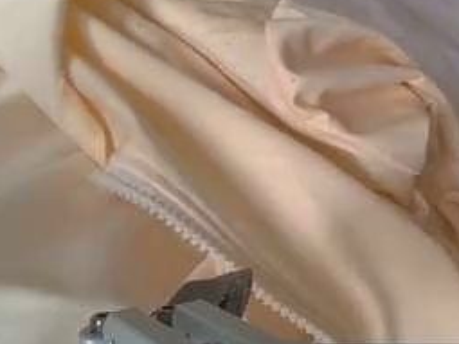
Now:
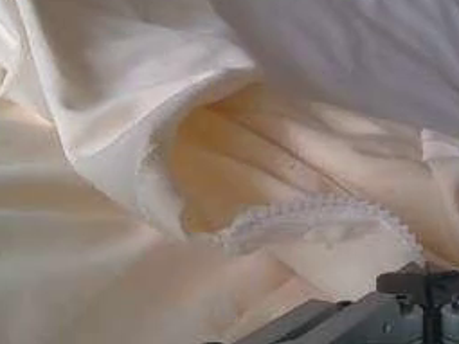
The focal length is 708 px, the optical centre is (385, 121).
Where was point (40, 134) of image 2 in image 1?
out of view
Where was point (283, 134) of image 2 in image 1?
out of view
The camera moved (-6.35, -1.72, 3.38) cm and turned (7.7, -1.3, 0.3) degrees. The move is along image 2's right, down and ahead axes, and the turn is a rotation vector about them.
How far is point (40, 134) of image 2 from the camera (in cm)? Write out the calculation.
Same point in image 1: out of view, so can't triangulate
Depth ≈ 29.7 cm
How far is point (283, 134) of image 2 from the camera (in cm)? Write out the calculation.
Same point in image 1: out of view, so can't triangulate
Depth ≈ 30.8 cm
